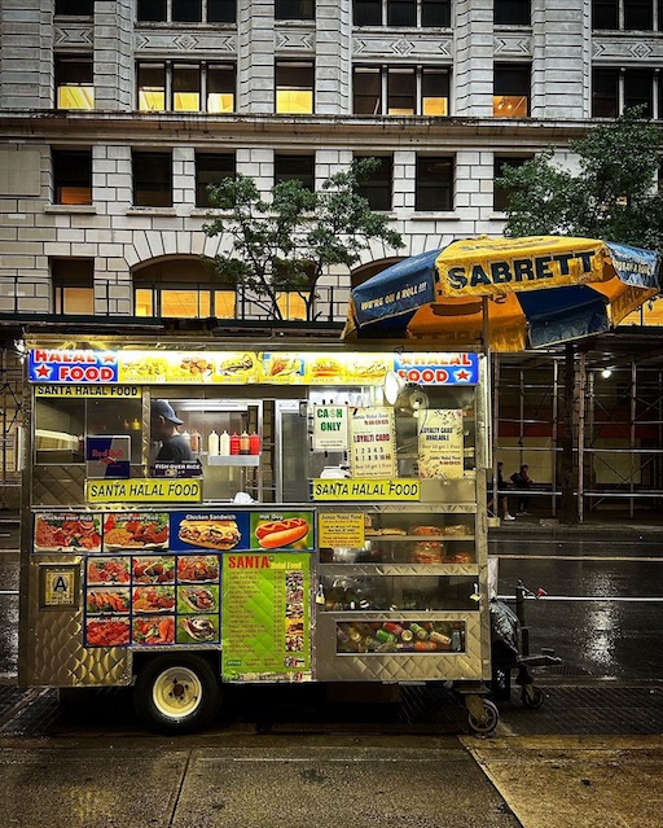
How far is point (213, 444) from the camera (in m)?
6.34
